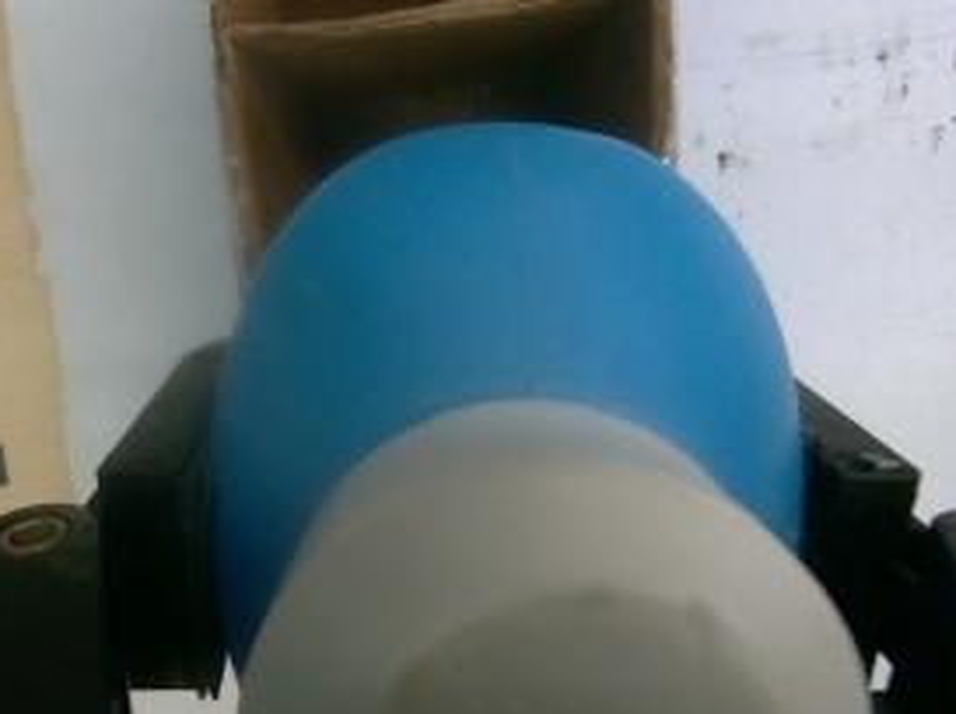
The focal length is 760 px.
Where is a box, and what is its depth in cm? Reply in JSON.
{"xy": [404, 22], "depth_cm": 16.4}
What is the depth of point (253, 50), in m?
0.174
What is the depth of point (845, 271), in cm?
33.1
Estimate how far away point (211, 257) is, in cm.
34.3
